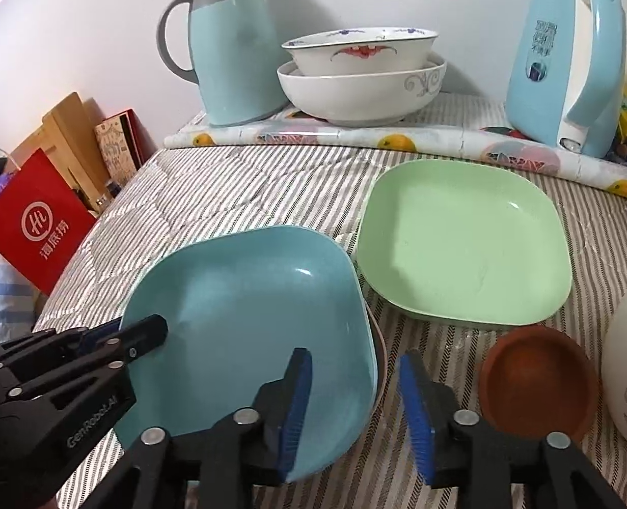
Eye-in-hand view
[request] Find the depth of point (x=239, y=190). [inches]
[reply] The camera is 12.1 inches from point (x=239, y=190).
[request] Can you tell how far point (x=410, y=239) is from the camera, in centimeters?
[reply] Looks like 22.5 centimeters.
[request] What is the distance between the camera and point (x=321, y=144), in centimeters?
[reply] Depth: 32.2 centimeters.
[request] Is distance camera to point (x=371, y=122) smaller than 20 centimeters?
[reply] No.
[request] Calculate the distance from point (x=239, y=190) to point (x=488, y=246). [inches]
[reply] Approximately 9.3 inches.
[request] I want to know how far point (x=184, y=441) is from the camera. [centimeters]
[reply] The depth is 6.9 centimeters.
